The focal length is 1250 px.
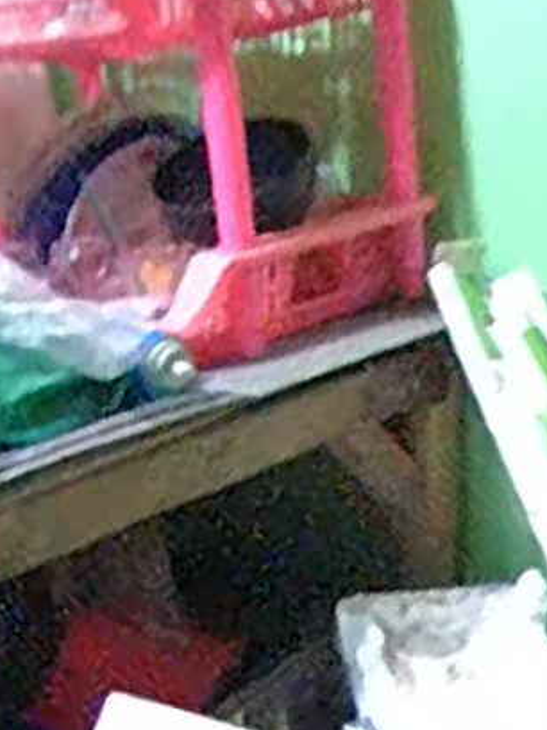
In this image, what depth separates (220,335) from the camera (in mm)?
1043

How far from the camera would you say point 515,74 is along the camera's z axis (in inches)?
46.01

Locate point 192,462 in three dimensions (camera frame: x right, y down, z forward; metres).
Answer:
(-0.063, 0.077, 0.986)

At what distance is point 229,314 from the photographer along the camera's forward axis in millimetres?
1040

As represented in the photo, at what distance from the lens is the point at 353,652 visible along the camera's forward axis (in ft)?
3.531

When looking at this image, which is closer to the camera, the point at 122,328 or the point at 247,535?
the point at 122,328

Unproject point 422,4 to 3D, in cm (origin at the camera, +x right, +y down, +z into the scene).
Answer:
(13.4, -32.0, 113.3)

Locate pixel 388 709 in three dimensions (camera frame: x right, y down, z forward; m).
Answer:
(0.100, 0.298, 1.065)

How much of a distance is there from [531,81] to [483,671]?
1.797 ft

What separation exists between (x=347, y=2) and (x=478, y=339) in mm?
323

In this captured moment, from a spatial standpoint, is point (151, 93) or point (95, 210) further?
point (151, 93)

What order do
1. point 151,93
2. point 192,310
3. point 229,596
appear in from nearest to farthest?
point 192,310 → point 229,596 → point 151,93

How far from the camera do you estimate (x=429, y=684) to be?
1095mm

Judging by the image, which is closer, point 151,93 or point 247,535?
point 247,535

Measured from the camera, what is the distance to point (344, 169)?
1.238 m

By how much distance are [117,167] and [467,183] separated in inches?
12.80

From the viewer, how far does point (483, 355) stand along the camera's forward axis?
1070 mm

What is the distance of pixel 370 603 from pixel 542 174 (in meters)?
0.428

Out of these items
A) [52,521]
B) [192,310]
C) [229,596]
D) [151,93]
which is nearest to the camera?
[52,521]

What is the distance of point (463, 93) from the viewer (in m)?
1.164

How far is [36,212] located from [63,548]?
41.1cm

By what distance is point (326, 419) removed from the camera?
1.078 metres

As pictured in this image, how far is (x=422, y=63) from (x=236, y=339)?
31.5 cm
